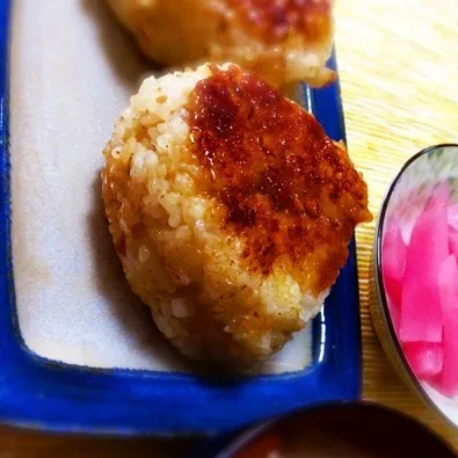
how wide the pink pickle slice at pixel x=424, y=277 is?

1.0 cm

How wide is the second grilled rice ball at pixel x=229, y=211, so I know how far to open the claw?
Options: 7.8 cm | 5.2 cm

7.8 cm

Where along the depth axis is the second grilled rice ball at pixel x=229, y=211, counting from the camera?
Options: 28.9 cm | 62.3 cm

28.9 cm

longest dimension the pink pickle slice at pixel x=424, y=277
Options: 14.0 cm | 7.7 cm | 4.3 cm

4.3 cm

